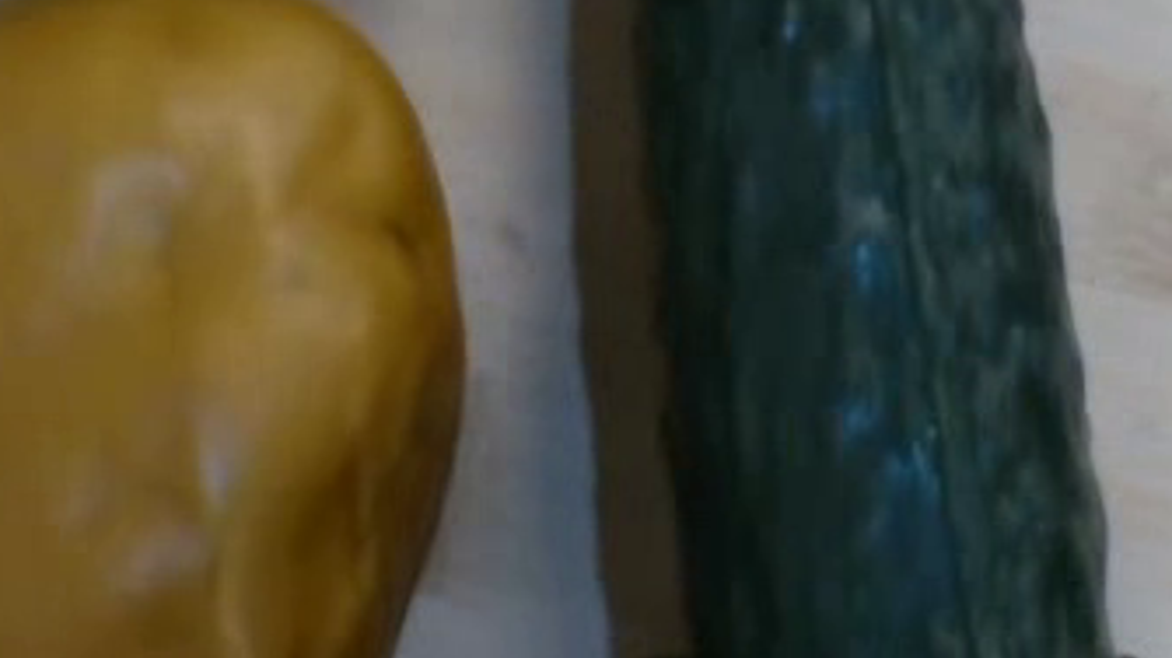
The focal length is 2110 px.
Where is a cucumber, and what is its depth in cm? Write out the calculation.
Position in the image: (876, 274)
Endpoints: (669, 354), (1070, 315)
Size in the image = sqrt((1070 - 669)^2 + (354 - 315)^2) = 403 px
True size ≈ 3.0 cm
Distance from the camera = focal length * true size / size in the image = 2110 * 3.0 / 403 = 15.7 cm
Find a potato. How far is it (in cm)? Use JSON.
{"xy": [71, 498], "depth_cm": 15.6}
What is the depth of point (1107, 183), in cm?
22.3
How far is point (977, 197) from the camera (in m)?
0.158
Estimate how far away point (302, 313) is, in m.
0.165
